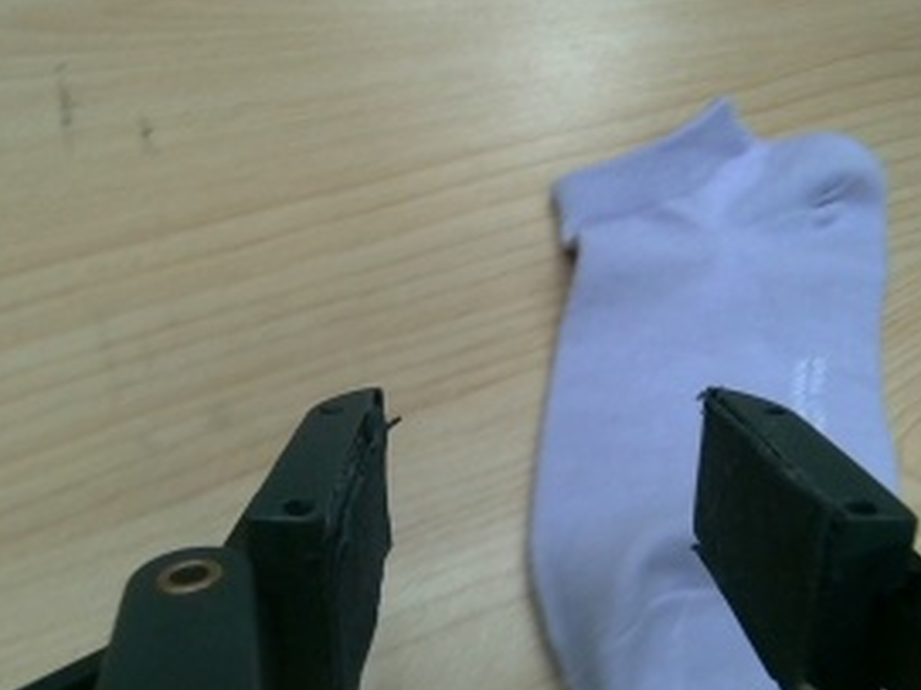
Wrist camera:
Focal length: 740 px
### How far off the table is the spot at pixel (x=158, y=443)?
It's 0.0 cm up.

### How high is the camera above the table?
It's 15.0 cm up.

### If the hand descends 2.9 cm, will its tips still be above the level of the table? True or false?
True

